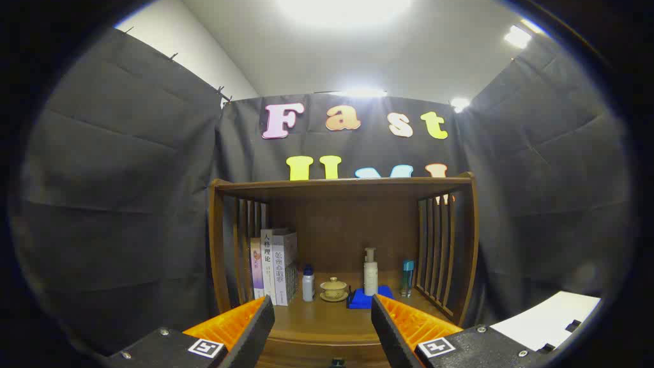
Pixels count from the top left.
Which is closer: the small dark knob seen at (x=336, y=366), the white pump bottle seen at (x=370, y=271)? -> the small dark knob
Which is closer: the blue cap seen at (x=308, y=270), the brown wooden cabinet seen at (x=341, y=240)? -> the blue cap
Which is closer: the slim teal bottle seen at (x=407, y=276), the surface at (x=387, y=257)? -> the slim teal bottle seen at (x=407, y=276)
Which is closer: the saucer seen at (x=334, y=298), the surface at (x=421, y=347)? -> the surface at (x=421, y=347)
Which is closer: the surface at (x=494, y=181), the surface at (x=381, y=205)? -> the surface at (x=381, y=205)
Which is closer: the surface at (x=375, y=236), the surface at (x=474, y=122)? -> the surface at (x=375, y=236)
Judging from the image, how far is the surface at (x=494, y=181) from the small dark knob seen at (x=336, y=366) (metres)? -> Around 1.289 metres.
depth of the surface at (x=212, y=161)
[metres] -> Estimated at 1.141 metres.
